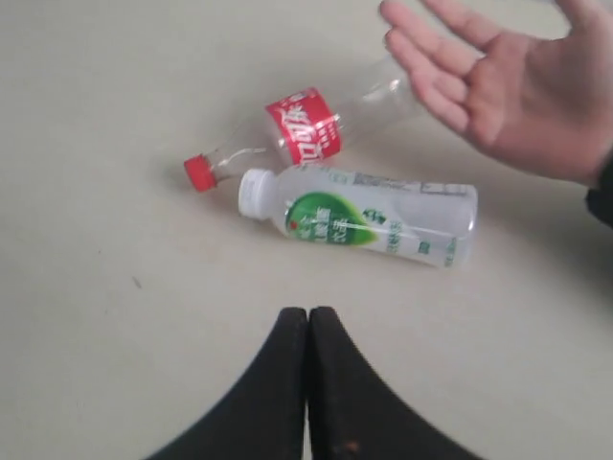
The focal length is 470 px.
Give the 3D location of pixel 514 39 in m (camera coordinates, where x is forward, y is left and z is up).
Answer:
(0.297, -0.131, 0.107)

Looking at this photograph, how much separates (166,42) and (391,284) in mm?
379

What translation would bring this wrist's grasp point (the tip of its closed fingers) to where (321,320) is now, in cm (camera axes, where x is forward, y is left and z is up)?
(-1.3, -0.2, 0.9)

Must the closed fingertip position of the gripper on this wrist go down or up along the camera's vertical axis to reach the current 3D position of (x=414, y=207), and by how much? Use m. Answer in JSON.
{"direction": "up", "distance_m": 0.037}

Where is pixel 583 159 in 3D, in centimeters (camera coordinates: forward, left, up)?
(28.1, -16.5, 3.1)

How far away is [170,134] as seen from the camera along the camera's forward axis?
0.469 m

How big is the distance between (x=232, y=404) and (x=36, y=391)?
0.351 metres

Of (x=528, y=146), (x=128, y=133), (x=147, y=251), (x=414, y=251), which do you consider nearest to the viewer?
(x=528, y=146)

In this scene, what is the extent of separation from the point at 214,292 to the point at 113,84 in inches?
10.95

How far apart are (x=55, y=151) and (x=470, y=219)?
0.395 meters

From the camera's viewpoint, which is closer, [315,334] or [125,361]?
[315,334]

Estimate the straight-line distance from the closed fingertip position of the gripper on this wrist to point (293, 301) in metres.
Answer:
0.251

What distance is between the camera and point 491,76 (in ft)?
0.994

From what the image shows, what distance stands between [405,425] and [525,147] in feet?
0.885

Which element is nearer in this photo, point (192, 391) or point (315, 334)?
point (315, 334)

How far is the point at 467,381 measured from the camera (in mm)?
327

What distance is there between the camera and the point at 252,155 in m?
0.401

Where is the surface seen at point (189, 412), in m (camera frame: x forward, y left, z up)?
(0.335, 0.081, -0.141)

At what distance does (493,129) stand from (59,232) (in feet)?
1.197

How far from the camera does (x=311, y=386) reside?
0.101 meters

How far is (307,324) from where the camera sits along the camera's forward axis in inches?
4.13

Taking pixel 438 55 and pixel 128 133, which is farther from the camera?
pixel 128 133

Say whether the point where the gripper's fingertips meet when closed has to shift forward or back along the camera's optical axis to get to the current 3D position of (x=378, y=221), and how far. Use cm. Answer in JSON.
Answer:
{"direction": "forward", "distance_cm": 21.6}

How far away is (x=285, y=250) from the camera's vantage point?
1.283ft

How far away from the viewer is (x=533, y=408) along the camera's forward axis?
31.6cm

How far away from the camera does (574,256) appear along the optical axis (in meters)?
0.365

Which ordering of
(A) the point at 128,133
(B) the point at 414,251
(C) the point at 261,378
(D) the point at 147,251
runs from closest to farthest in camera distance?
(C) the point at 261,378
(B) the point at 414,251
(D) the point at 147,251
(A) the point at 128,133
